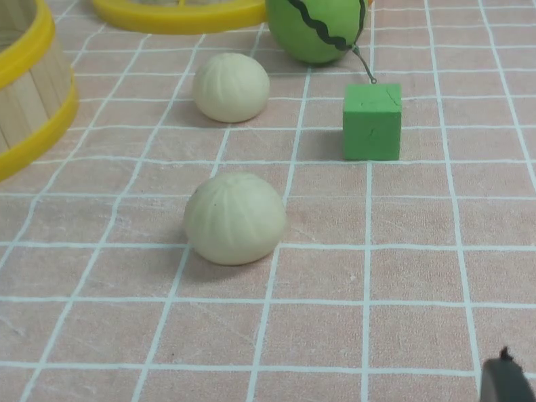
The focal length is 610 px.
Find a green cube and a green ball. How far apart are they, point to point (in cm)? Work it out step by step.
Green cube: at (373, 100), depth ≈ 38.5 cm
Green ball: at (316, 26), depth ≈ 45.0 cm
Difference in the image plane ≈ 7.9 cm
Depth difference = 45.0 - 38.5 = 6.5 cm
Straight-line distance = √(difference in the image plane² + depth difference²) = √(7.9² + 6.5²) = 10.2 cm
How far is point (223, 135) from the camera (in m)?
0.430
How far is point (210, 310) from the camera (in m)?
0.309
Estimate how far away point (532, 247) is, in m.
0.331
